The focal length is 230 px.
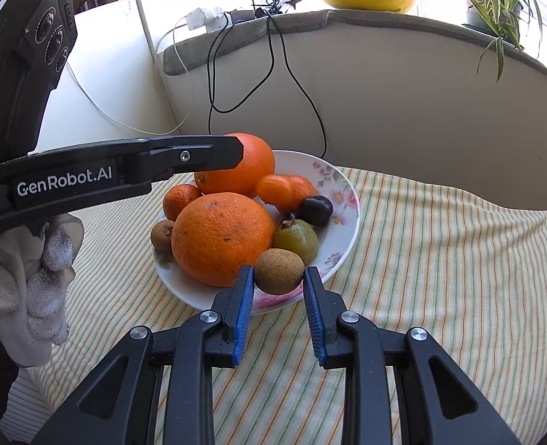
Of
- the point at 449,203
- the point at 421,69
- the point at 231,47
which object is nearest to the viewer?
the point at 449,203

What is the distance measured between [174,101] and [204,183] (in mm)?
483

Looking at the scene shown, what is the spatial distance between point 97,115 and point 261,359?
0.558 metres

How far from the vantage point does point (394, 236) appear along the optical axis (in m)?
0.179

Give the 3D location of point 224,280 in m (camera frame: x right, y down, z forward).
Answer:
(-0.032, 0.037, 0.144)

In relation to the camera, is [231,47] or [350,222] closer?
[350,222]

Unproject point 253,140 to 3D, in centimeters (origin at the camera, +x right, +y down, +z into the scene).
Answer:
(-1.7, -7.1, 19.2)

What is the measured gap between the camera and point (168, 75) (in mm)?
457

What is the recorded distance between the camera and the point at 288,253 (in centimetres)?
12.2

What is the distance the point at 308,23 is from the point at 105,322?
48.4 centimetres

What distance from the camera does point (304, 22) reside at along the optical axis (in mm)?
271

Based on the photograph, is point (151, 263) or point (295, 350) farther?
point (151, 263)

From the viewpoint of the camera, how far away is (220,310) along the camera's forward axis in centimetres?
8.5

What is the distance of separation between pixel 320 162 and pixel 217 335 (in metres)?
0.184

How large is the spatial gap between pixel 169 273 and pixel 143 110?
0.516 metres

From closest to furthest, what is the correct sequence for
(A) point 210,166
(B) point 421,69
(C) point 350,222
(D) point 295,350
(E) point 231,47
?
(A) point 210,166 < (D) point 295,350 < (C) point 350,222 < (B) point 421,69 < (E) point 231,47

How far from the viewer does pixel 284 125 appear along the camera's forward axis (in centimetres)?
44.8

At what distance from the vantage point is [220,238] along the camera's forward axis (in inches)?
5.37

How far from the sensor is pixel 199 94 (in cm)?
46.2

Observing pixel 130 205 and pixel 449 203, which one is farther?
pixel 130 205

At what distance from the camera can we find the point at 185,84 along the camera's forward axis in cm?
45.7

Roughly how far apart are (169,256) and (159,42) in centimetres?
59.4

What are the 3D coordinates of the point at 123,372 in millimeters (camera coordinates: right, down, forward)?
(-49, 49, 51)
